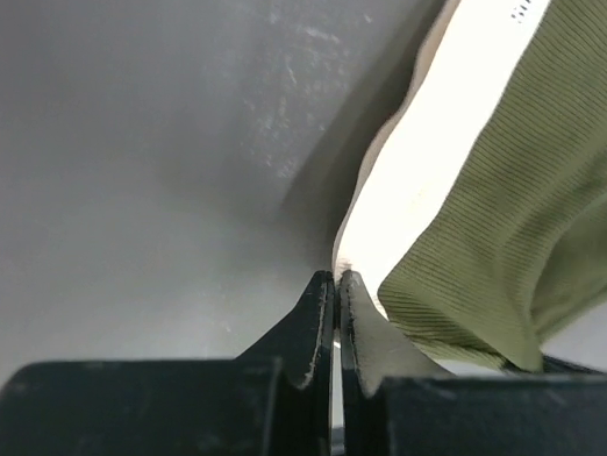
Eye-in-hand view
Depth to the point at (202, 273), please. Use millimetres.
149 mm
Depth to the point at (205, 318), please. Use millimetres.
158 mm
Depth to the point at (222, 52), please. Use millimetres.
118 mm
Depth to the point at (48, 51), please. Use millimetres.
105 mm
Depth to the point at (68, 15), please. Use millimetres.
103 mm
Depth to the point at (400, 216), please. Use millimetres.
158 mm
